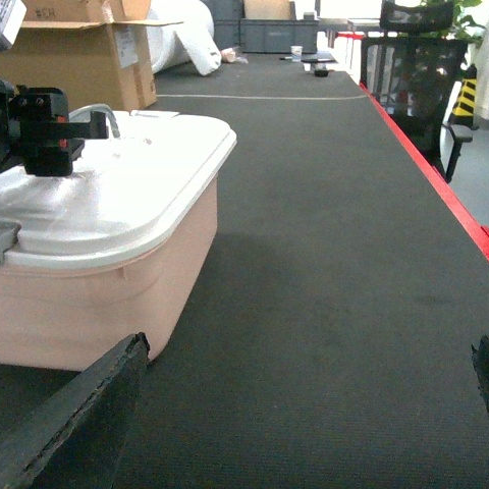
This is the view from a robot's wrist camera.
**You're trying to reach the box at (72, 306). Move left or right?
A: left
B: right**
A

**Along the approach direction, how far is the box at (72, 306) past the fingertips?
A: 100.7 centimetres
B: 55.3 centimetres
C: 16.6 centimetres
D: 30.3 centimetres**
C

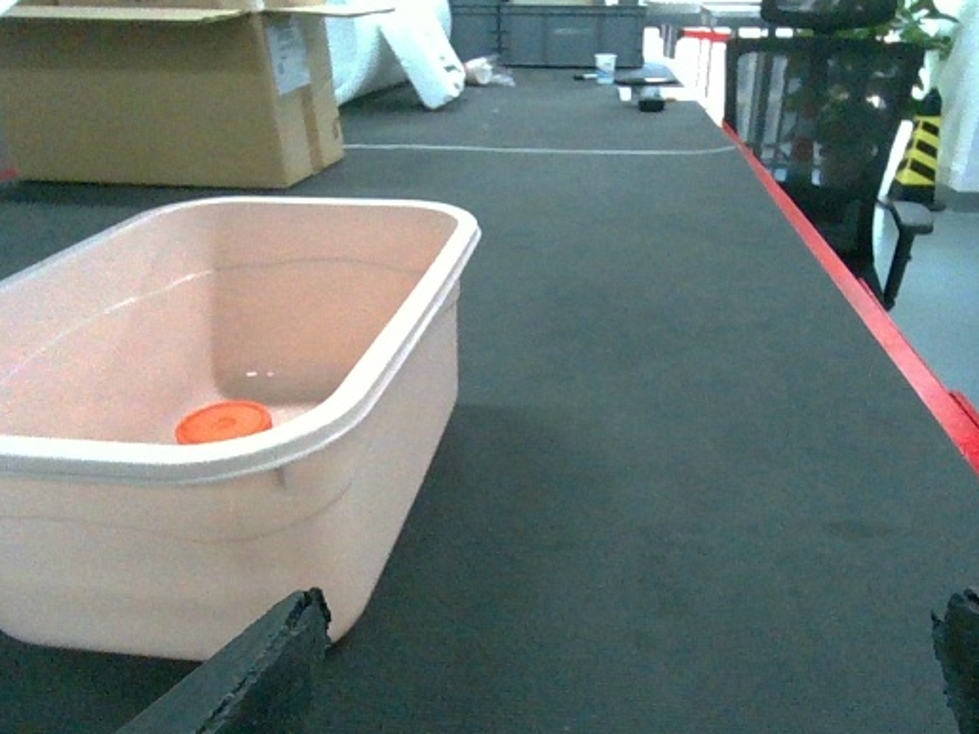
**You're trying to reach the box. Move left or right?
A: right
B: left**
B

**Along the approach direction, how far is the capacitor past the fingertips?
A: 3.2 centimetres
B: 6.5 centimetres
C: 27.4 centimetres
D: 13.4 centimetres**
C

